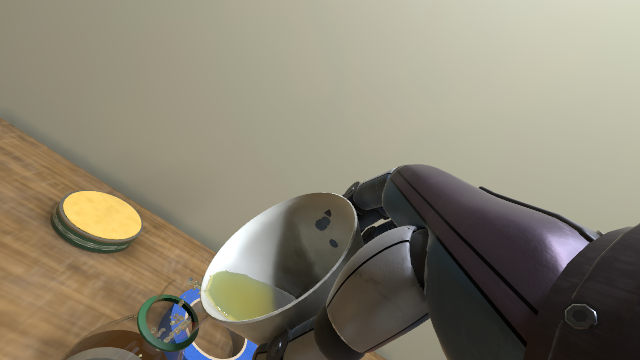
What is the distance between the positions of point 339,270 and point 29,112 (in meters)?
0.524

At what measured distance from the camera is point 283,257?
0.598 ft

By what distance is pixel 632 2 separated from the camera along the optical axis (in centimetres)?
45.0

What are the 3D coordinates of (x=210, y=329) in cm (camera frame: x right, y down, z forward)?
(-13.5, 18.4, 34.7)

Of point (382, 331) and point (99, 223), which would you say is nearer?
point (382, 331)

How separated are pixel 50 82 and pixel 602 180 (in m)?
0.943

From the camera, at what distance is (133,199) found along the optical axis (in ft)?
1.479

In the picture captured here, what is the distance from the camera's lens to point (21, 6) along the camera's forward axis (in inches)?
14.21

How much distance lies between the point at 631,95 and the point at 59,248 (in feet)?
2.883

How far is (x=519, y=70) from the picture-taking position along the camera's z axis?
0.462 m

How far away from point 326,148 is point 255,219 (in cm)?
30.2

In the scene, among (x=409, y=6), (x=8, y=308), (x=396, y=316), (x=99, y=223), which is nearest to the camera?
(x=396, y=316)

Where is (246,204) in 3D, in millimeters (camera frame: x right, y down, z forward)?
(-124, 41, 475)

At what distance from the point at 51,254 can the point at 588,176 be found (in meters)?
0.830

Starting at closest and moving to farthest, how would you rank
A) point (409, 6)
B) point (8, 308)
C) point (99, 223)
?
1. point (8, 308)
2. point (99, 223)
3. point (409, 6)

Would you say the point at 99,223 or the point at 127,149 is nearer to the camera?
the point at 99,223

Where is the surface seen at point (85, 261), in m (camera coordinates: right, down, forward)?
(-0.254, 0.088, 0.304)

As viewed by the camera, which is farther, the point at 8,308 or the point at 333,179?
the point at 333,179

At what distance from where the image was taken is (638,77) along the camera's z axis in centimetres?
49.0

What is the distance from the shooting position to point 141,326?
5.18 inches

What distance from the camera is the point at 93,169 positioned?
0.430 metres

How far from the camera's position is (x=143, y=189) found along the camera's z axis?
17.63 inches

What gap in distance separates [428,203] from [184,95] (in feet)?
1.397
